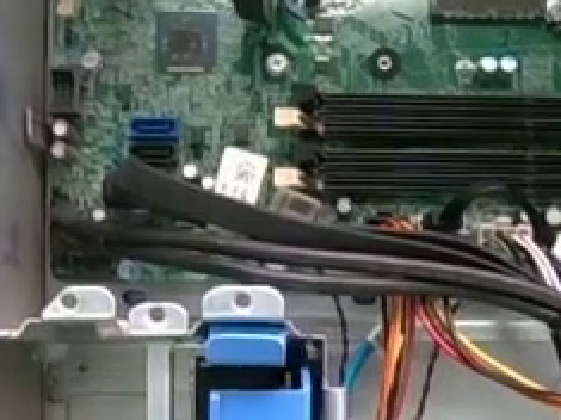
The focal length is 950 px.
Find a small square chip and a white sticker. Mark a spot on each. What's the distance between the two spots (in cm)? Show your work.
Small square chip: pixel (182, 32), depth: about 34.0 cm
White sticker: pixel (242, 170), depth: about 27.2 cm
Gap across the image: about 6.9 cm
Depth gap = 34.0 - 27.2 = 6.8 cm
Total distance = sqrt(gap across the image^2 + depth gap^2) = sqrt(6.9^2 + 6.8^2) = 9.7 cm
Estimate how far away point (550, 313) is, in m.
0.286
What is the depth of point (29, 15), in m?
0.324
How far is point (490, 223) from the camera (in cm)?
32.8
